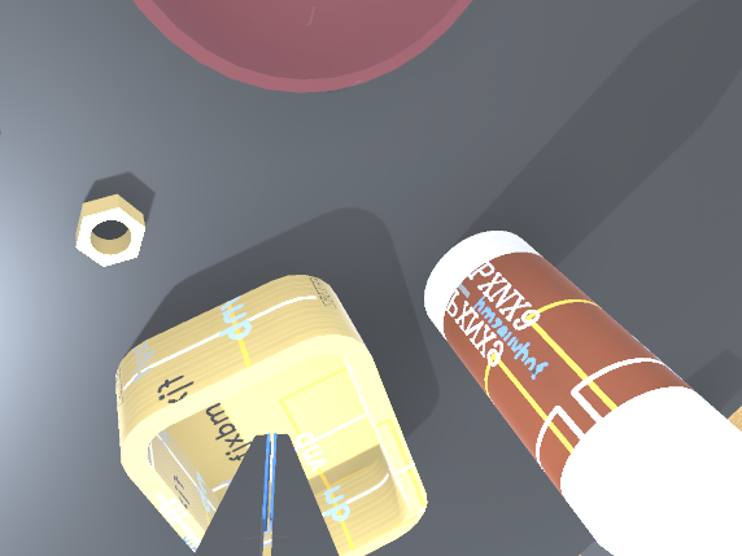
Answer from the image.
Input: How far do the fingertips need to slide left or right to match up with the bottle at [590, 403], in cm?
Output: It's 7.8 cm right.
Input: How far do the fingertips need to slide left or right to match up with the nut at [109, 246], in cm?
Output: It's 4.7 cm left.
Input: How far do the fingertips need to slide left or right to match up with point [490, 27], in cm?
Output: It's 6.2 cm right.
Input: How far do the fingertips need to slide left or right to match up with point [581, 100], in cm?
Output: It's 9.7 cm right.
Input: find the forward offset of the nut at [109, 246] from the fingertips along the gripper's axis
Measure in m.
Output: It's 0.058 m.
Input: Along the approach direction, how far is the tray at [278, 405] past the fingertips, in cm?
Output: 7.1 cm.
